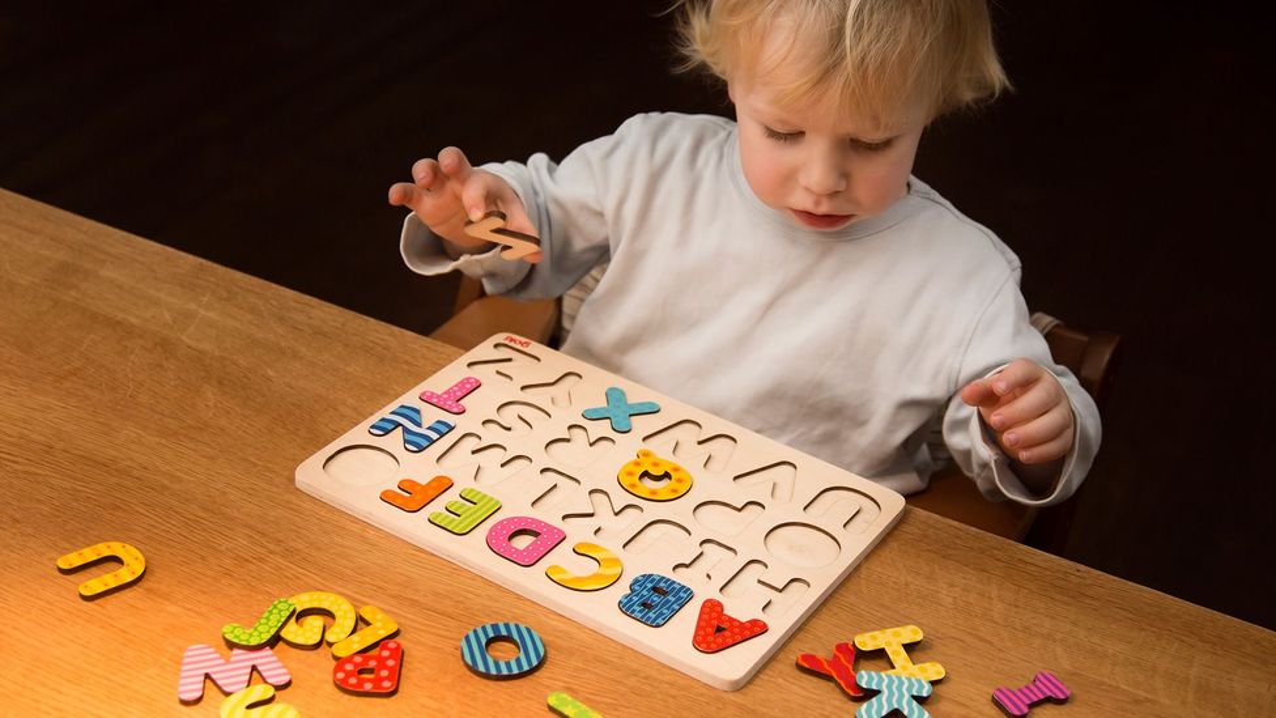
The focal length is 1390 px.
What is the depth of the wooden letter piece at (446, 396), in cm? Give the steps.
Edge pixels: (421, 400), (481, 381)
Real size: about 4.9 cm
Size in pixels = sqrt((481 - 421)^2 + (400 - 381)^2) = 63 px
Depth = focal length * real size / size in pixels = 1390 * 4.9 / 63 = 108.1 cm
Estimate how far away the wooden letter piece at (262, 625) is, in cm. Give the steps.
Edge pixels: (225, 642), (295, 607)
Real size: about 4.7 cm
Size in pixels = sqrt((295 - 225)^2 + (642 - 607)^2) = 78 px
Depth = focal length * real size / size in pixels = 1390 * 4.7 / 78 = 83.8 cm
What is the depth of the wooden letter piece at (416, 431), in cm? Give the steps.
Edge pixels: (368, 430), (454, 425)
Real size: about 6.5 cm
Size in pixels = sqrt((454 - 368)^2 + (430 - 425)^2) = 86 px
Depth = focal length * real size / size in pixels = 1390 * 6.5 / 86 = 105.1 cm
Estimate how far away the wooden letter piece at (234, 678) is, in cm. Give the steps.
Edge pixels: (176, 693), (290, 674)
Real size: about 6.8 cm
Size in pixels = sqrt((290 - 176)^2 + (693 - 674)^2) = 116 px
Depth = focal length * real size / size in pixels = 1390 * 6.8 / 116 = 81.5 cm
